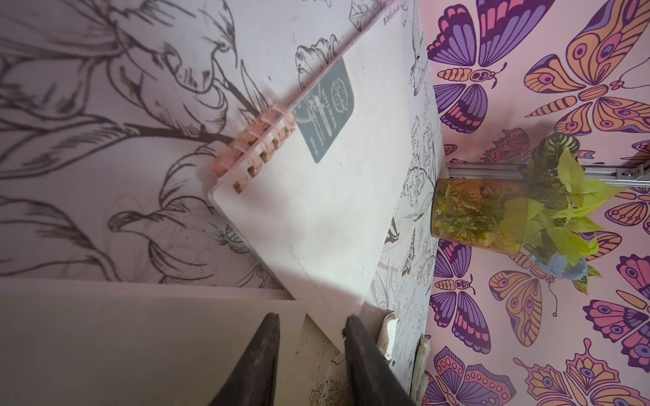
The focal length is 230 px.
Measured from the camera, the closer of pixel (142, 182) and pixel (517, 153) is pixel (142, 182).
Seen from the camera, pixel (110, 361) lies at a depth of 0.073 metres.
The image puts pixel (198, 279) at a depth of 0.094 metres.
